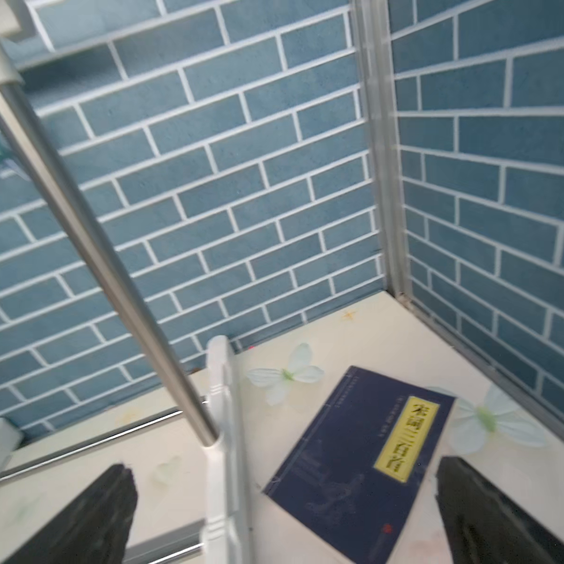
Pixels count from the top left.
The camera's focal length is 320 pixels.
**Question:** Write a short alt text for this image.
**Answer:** A dark blue book on a floral surface beside a metal rack, against blue brick-patterned walls.

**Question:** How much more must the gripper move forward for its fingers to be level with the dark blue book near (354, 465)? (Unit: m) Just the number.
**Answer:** 0.156

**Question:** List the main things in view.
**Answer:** Book, metal rack, brick-patterned walls, floral surface, gripper fingers

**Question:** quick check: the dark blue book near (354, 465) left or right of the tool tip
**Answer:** right

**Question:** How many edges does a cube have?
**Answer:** 12 edges

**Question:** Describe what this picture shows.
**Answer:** A dark blue book with a yellow label lies on a pale, flower-patterned surface in a corner with blue brick-patterned walls, next to a white and metal rack, with dark gripper fingers at the bottom edge.

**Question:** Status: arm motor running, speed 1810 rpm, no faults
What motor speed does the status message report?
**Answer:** 1810 rpm

